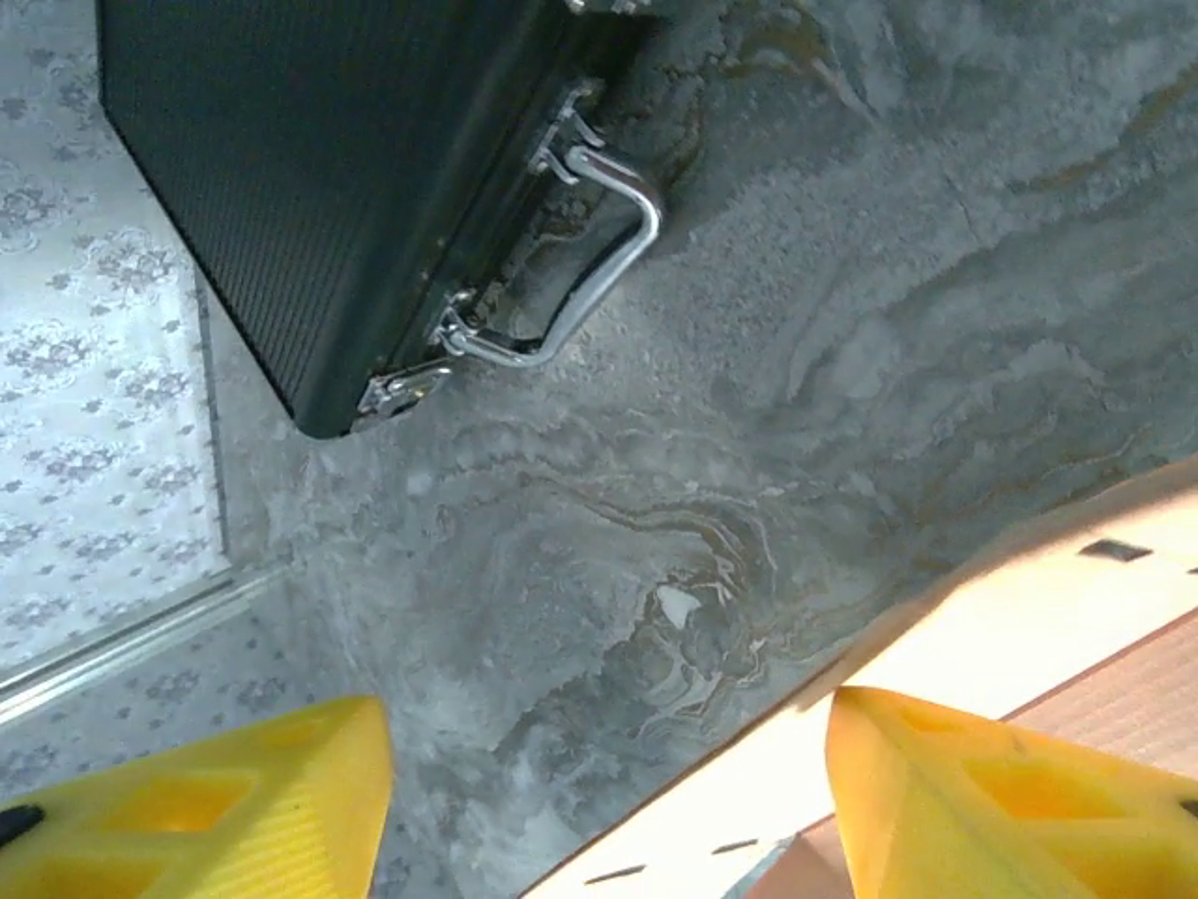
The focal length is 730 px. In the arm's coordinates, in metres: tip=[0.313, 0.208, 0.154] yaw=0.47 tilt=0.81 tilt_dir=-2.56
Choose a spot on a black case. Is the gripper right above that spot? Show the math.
Black case: at (334, 148)
Where the gripper would land: (1014, 393)
Gap right in the image ≈ -0.185 m
Gap up in the image ≈ 0.048 m
Image right, in the arm's axes = (cos(yaw), sin(yaw)) = (cos(0.47), sin(0.47)) = (0.892, 0.453)
Image up, in the arm's axes = (-sin(yaw), cos(yaw)) = (-0.453, 0.892)
Move = gap right * image right + gap up * image up = -0.185 * (0.892, 0.453) + 0.048 * (-0.453, 0.892) = (-0.187, -0.041) m
New position = tip + move = (0.313, 0.208) + (-0.187, -0.041) = (0.126, 0.167) m
Length of the move = sqrt((-0.187)^2 + (-0.041)^2) = 0.191 m
Lined up (within 0.02 m)? 0.191 >= 0.02, so no
